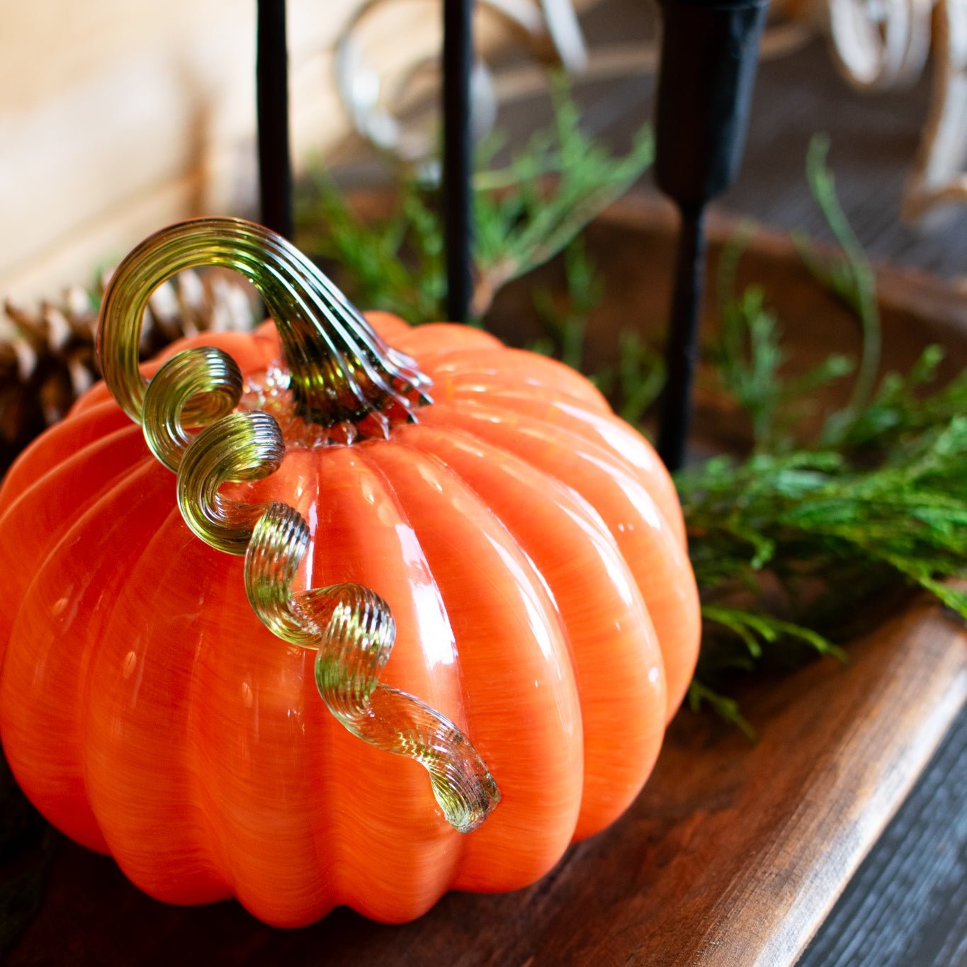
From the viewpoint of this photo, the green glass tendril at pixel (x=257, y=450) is 13 inches away.
